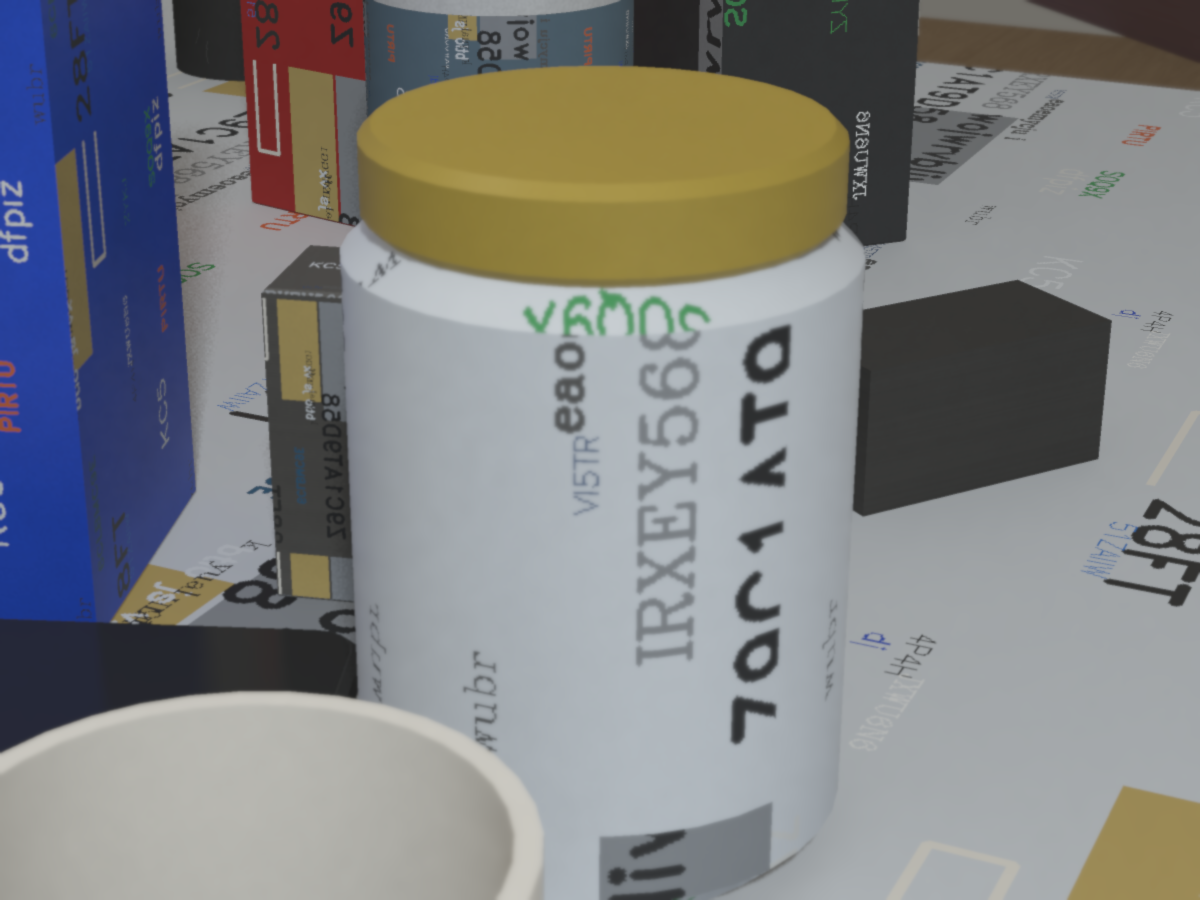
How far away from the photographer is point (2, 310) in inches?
16.27

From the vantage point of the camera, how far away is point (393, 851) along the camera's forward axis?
0.264 m

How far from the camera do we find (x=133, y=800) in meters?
0.261

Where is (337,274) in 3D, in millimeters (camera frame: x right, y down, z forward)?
(-51, -34, 440)

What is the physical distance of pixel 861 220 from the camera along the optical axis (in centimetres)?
67.0

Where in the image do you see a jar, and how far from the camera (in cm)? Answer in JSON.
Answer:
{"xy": [611, 454], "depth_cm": 31.8}

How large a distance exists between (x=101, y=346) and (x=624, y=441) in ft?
0.501

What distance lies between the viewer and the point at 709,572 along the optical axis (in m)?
0.329

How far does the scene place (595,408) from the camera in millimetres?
315

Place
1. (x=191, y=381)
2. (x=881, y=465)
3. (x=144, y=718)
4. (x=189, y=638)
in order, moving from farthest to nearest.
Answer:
(x=191, y=381), (x=881, y=465), (x=189, y=638), (x=144, y=718)

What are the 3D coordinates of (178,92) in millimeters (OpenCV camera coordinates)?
(-157, -133, 846)

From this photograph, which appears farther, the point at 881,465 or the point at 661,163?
the point at 881,465

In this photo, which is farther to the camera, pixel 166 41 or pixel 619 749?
pixel 166 41

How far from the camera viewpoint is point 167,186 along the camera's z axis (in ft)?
1.549

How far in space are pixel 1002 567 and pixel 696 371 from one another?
175mm

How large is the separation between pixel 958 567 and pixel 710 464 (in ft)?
0.533

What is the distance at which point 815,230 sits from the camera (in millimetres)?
326
